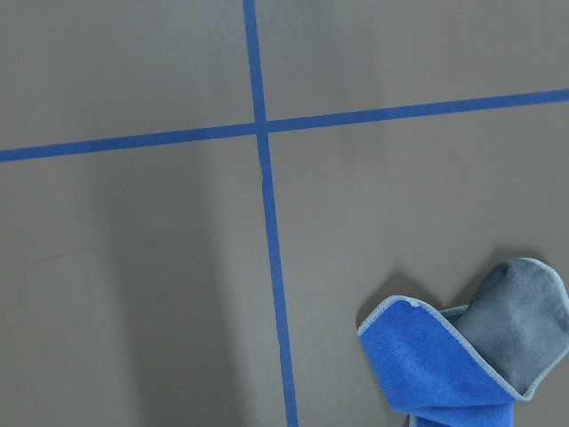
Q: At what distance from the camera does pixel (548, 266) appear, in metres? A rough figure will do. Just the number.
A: 0.34
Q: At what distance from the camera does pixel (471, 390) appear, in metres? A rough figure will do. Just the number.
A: 0.34
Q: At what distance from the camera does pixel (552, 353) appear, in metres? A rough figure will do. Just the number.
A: 0.35
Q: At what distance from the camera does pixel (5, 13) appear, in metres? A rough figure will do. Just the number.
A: 0.35
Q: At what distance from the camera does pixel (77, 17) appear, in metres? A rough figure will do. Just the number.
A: 0.35
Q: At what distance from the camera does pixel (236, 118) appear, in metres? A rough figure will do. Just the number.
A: 0.36
